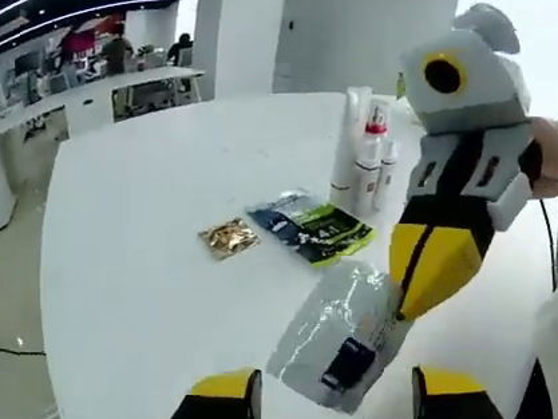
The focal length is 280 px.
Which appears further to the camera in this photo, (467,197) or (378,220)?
(378,220)

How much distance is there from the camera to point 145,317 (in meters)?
0.25

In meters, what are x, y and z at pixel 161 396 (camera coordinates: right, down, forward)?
(-0.108, 0.150, 0.186)

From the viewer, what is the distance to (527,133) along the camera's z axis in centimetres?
10.5

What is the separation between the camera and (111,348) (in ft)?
0.72

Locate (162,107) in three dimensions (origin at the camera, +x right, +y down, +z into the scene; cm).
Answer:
(-148.4, -127.2, 316.0)

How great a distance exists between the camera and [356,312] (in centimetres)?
10.1

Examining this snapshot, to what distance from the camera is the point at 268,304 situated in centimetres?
27.7

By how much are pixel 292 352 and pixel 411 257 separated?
0.240ft

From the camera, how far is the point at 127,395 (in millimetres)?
182

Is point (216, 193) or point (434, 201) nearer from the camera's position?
point (434, 201)

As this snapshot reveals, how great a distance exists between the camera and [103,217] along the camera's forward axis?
0.39 meters

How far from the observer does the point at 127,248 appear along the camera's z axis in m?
0.34

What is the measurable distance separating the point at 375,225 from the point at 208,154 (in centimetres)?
37.5

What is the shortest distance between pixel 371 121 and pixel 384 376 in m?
0.34

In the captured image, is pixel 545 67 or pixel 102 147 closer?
pixel 102 147

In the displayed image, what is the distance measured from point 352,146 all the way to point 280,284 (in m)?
0.21
